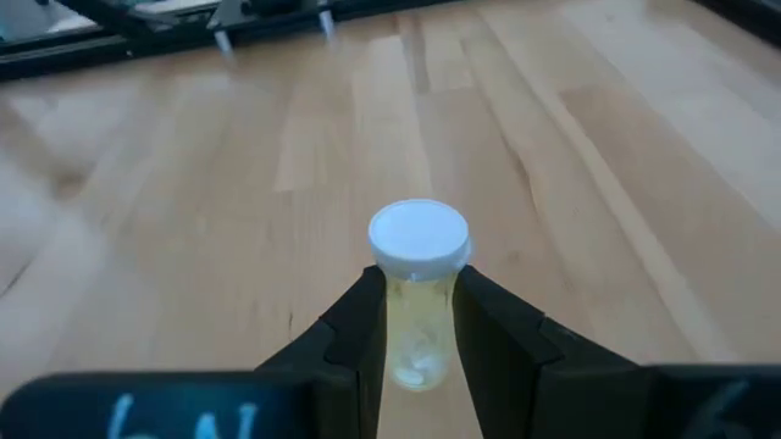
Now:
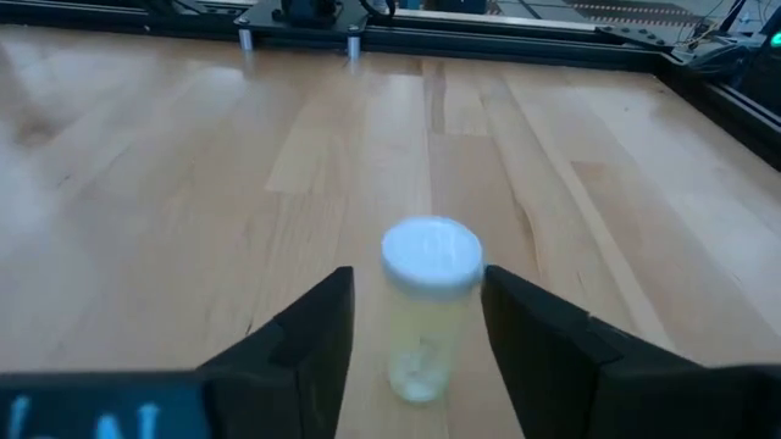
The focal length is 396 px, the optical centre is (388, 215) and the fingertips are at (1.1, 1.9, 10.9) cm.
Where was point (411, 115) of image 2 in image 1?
[396, 80]
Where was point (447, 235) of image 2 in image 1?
[430, 216]
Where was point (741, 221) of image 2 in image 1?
[736, 114]
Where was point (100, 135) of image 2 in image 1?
[121, 172]
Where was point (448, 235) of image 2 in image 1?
[431, 215]
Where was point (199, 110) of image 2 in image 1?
[199, 125]
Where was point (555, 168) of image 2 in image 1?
[544, 104]
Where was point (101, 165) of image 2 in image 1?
[130, 199]
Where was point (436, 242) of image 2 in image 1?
[420, 224]
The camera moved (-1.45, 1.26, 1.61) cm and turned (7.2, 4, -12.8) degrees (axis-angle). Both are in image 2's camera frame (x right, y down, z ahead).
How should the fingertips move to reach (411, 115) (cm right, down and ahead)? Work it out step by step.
In image 1: (396, 80)
Lens distortion: small
With the camera's turn undone = (396, 80) rotated by (-7.2, -4, 12.8) degrees = (392, 135)
Shift in y = 135 - 115 = 20 px
Pixels from centre = 135 - 215 = -80 px
Depth = (focal length · move down - pixels from centre · move ahead) / shift = (396 · 1.26 - (-80) · 1.61) / 20 = (498.96 - (-128.8)) / 20 = 627.76 / 20 = 31.4 cm
Right of the camera = (x - centre x) · depth / focal length = (411 - 388) · 31.4 / 396 = 1.8 cm
Down from the camera = (y - centre y) · depth / focal length = (115 - 215) · 31.4 / 396 = -7.9 cm
Offset = (right, down, depth) - fingertips = (1.8, -7.9, 31.4) - (1.1, 1.9, 10.9) = (0.7, -9.8, 20.5) cm
Is that point where the fingertips would close? no
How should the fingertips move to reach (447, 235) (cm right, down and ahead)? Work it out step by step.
In image 1: (430, 216)
Lens distortion: small
With the camera's turn undone = (430, 216) rotated by (-7.2, -4, 12.8) degrees = (396, 272)
Shift in x = 396 - 447 = -51 px
Pixels from centre = 396 - 388 = 8 px
Depth = (focal length · move right - pixels from centre · move ahead) / shift = (396 · (-1.45) - 8 · 1.61) / (-51) = (-574.2 - 12.88) / (-51) = -587.08 / (-51) = 11.5 cm
Right of the camera = (x - centre x) · depth / focal length = (447 - 388) · 11.5 / 396 = 1.7 cm
Down from the camera = (y - centre y) · depth / focal length = (235 - 215) · 11.5 / 396 = 0.6 cm
Offset = (right, down, depth) - fingertips = (1.7, 0.6, 11.5) - (1.1, 1.9, 10.9) = (0.6, -1.3, 0.6) cm
Is that point where the fingertips would close? maybe
